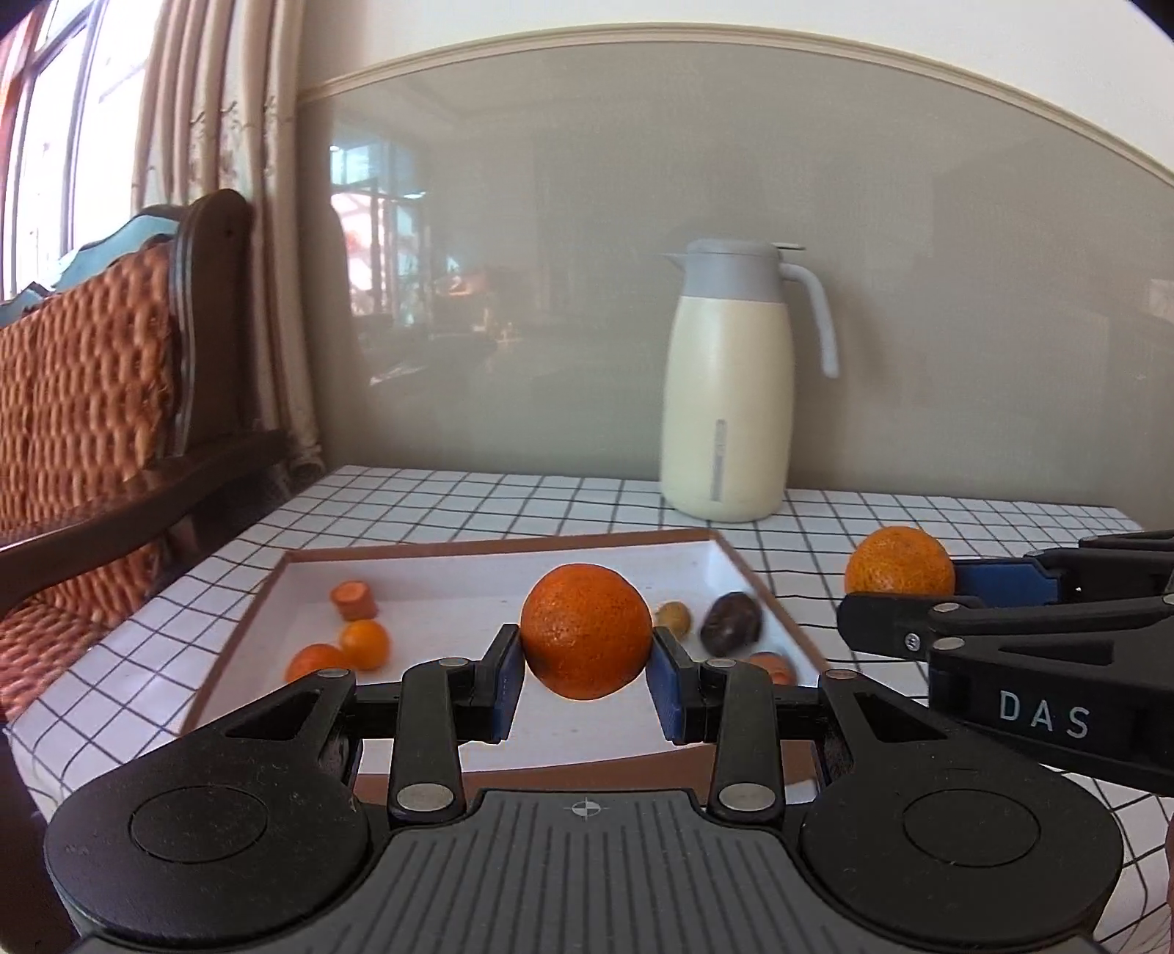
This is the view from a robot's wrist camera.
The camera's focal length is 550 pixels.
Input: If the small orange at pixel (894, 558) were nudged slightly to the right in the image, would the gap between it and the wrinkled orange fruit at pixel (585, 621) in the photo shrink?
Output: no
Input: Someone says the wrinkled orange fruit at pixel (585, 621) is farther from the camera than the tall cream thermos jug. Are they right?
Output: no
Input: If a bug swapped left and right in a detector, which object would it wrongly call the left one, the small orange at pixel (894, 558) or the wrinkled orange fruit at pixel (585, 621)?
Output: the small orange
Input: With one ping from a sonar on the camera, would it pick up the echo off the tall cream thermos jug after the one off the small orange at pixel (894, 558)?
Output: yes
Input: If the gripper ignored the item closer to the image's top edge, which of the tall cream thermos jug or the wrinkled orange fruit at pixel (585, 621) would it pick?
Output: the wrinkled orange fruit
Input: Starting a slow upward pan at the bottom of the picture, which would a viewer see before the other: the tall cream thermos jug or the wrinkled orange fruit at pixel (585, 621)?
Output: the wrinkled orange fruit
